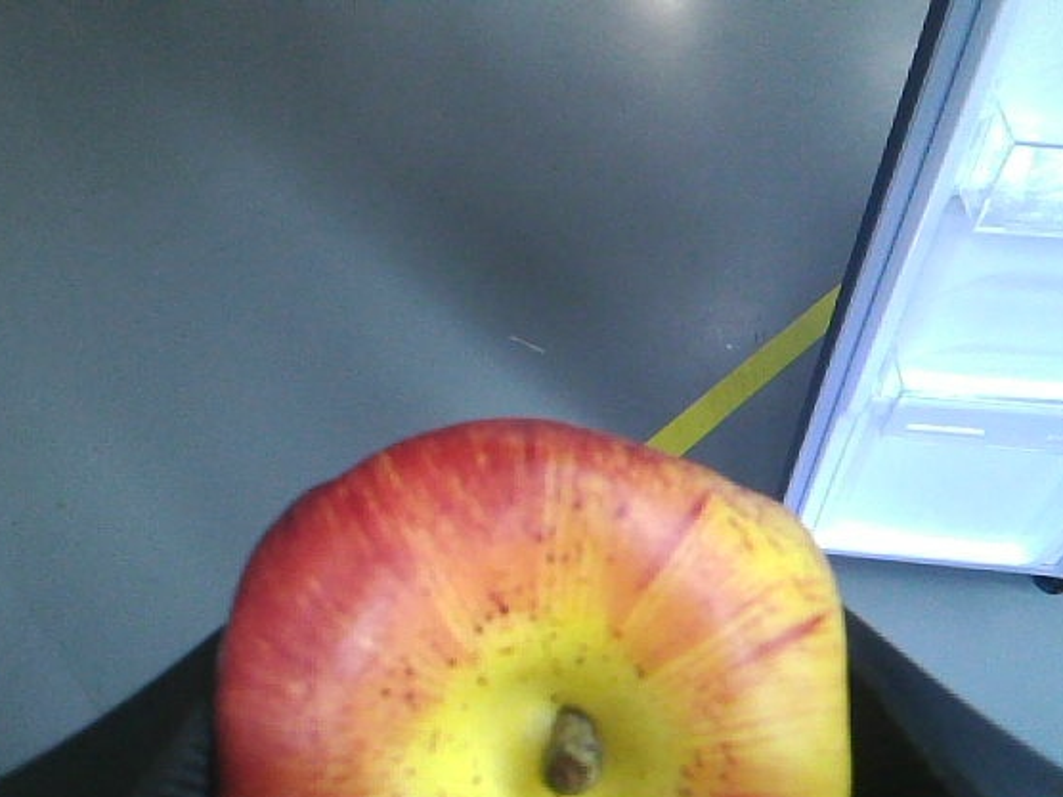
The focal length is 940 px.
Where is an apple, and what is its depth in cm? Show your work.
Location: (532, 669)
Edge pixels: (220, 667), (844, 667)
Apparent size = 844 − 220 = 624 px
Physical size ≈ 6.2 cm
Distance = focal length × physical size ÷ apparent size = 940 × 6.2 ÷ 624 = 9.3 cm
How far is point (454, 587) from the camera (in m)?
0.095
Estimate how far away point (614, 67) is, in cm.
212.3
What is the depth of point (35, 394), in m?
1.566
